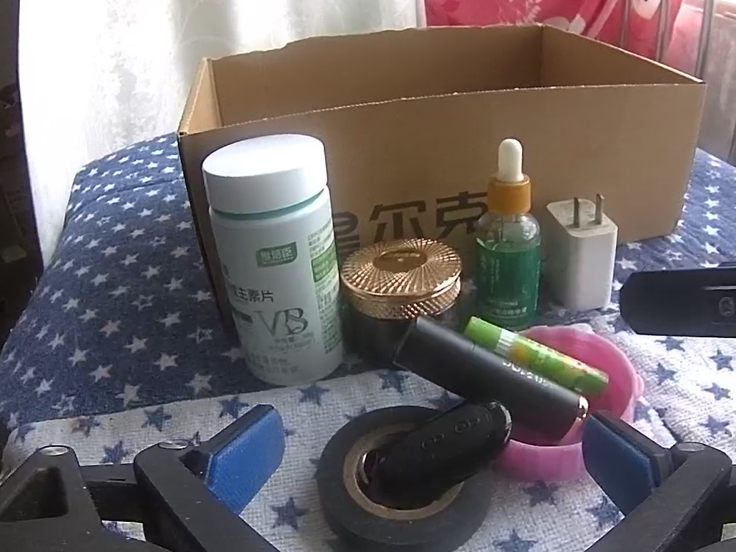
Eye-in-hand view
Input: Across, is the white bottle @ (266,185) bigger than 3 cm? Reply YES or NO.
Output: YES
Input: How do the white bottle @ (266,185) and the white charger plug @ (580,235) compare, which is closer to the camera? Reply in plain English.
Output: Between the white bottle @ (266,185) and the white charger plug @ (580,235), the one more in the foreground is the white bottle.
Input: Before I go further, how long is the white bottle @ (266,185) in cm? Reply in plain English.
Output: Physically, the white bottle @ (266,185) is about 10.7 cm in length.
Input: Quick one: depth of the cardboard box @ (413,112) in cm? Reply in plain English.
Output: Along the camera's viewing axis, the cardboard box @ (413,112) is 25.2 cm out.
